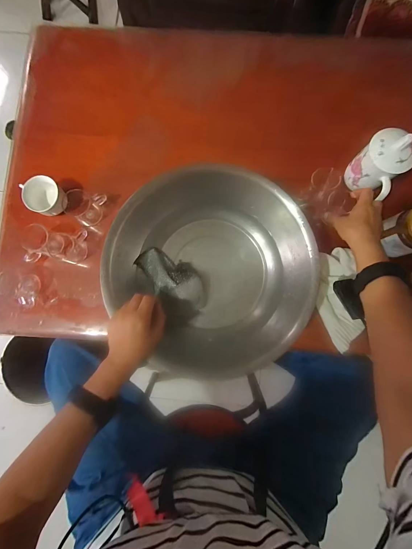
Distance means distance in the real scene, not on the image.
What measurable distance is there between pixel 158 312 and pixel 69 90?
0.582 meters

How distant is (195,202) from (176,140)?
0.240 meters

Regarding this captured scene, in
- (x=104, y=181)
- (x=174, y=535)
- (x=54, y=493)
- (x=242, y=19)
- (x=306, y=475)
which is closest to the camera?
(x=174, y=535)

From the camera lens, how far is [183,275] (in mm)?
475

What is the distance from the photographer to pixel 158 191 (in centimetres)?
45.4

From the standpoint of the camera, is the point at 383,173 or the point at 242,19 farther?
the point at 242,19

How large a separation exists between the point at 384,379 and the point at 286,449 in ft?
1.077

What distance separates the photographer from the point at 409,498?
20.0 cm

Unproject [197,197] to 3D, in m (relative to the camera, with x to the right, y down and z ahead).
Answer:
(-0.017, -0.155, 0.480)

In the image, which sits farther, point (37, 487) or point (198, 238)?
point (198, 238)

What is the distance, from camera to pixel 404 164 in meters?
0.428

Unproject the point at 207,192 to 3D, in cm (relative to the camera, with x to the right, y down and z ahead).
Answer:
(0.2, -16.2, 47.5)

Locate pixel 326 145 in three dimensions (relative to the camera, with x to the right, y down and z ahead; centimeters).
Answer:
(28.9, -31.0, 57.4)

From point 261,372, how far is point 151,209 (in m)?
0.610

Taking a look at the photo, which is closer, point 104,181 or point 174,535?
point 174,535

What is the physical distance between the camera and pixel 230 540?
245 mm

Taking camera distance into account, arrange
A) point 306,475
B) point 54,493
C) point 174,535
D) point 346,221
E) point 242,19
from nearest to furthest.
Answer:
point 174,535 → point 54,493 → point 346,221 → point 306,475 → point 242,19

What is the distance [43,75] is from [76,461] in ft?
2.590

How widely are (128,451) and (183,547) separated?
0.229 metres

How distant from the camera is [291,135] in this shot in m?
0.611

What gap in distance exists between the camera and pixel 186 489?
13.69 inches

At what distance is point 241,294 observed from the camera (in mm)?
522

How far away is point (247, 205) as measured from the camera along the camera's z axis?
48.1cm
